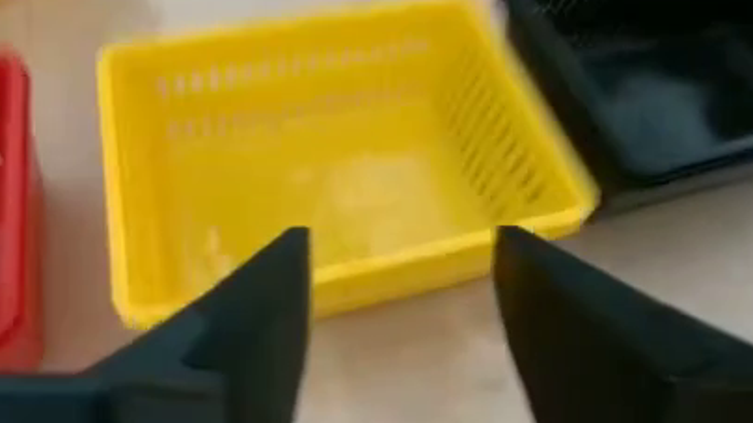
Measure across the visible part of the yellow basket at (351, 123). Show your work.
True size ≈ 15.1 cm
Edges: (108, 196), (558, 129)
Apparent size = sqrt((558 - 108)^2 + (196 - 129)^2) = 455 px
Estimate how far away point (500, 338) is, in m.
0.232
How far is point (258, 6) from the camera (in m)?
0.337
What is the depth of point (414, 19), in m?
0.257
